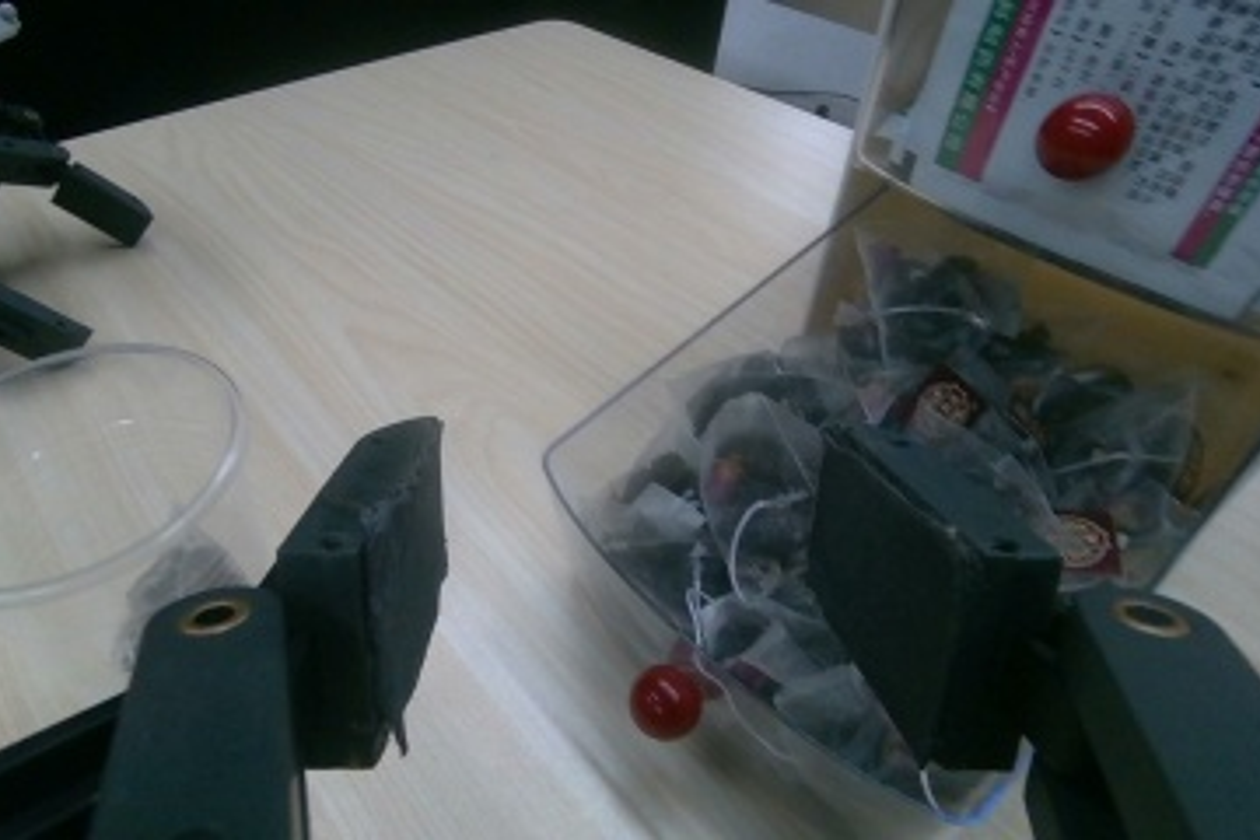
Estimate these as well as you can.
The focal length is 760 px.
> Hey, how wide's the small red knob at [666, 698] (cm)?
1.7
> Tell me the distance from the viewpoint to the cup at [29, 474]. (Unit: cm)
17.8
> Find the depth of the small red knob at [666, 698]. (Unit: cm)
17.5
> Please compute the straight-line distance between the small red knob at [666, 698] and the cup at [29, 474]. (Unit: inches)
6.2
